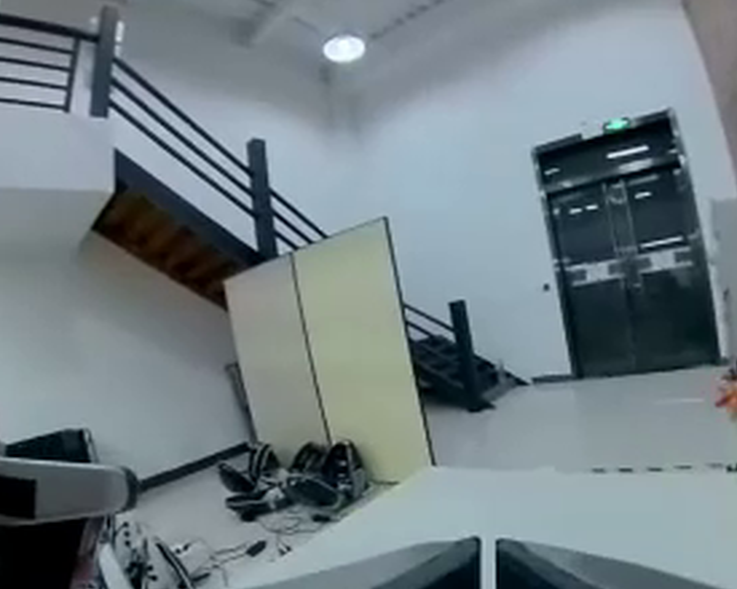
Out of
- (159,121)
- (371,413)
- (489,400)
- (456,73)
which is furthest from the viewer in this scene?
(456,73)

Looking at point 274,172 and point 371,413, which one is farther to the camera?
point 274,172

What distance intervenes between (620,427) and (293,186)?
5.25m

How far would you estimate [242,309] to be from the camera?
3.60 m

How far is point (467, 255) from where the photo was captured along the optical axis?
575.3 cm

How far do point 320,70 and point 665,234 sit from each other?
6189mm

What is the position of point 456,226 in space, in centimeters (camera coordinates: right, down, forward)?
(126.0, -102.3, 584.0)

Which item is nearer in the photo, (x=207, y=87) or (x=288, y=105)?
(x=207, y=87)

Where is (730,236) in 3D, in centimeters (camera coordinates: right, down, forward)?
(341.7, -69.0, 289.6)

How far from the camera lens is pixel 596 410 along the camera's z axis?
3.27 meters

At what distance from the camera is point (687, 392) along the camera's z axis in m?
2.99

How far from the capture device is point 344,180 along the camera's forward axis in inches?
269.36

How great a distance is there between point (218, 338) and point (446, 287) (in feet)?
10.42

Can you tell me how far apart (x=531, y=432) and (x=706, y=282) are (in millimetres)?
2996

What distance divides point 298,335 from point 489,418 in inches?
85.14

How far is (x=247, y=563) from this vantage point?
2014 mm

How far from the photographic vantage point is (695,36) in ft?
11.63

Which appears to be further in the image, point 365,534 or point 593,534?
point 365,534

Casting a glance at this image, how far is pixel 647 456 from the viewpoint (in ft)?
6.64

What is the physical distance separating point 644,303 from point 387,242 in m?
3.67

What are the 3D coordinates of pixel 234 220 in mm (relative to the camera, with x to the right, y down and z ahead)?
(-1600, -876, 4957)

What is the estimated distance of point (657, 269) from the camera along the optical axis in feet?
13.53

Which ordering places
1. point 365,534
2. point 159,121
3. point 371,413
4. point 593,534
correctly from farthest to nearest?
1. point 159,121
2. point 371,413
3. point 365,534
4. point 593,534
